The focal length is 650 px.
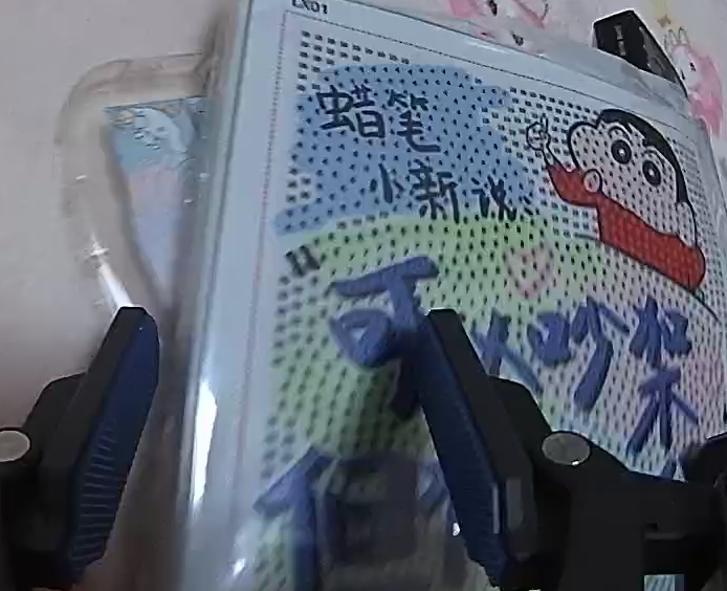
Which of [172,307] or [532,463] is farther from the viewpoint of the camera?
[172,307]

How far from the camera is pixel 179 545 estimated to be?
0.105m

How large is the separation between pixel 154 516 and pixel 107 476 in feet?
0.123

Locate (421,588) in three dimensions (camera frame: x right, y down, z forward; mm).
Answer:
(13, 60, 122)

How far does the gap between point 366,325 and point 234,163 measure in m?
0.042

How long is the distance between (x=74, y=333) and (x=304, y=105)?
0.069m

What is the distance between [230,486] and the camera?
0.111 metres

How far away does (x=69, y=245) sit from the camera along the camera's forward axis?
118mm

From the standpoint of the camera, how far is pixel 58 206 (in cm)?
11.7

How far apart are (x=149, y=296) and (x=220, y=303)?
0.020 m

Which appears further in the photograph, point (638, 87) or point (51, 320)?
point (638, 87)

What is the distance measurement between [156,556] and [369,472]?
0.045 m

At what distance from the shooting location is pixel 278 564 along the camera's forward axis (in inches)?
4.34

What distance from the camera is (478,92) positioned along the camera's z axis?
155 millimetres

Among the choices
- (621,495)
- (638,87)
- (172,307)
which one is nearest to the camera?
(621,495)

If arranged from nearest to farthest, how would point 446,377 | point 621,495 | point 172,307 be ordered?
point 621,495, point 446,377, point 172,307

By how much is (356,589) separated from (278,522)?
0.022 metres

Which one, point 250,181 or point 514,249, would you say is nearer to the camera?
point 250,181

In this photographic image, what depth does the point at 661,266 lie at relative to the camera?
0.556 feet

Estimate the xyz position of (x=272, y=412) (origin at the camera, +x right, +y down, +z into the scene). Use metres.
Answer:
(-0.016, 0.022, 0.117)

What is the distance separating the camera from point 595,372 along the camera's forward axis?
0.151m

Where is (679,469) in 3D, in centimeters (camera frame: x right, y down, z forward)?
(8.7, 5.1, 15.8)

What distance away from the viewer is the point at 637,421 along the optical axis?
0.506 ft
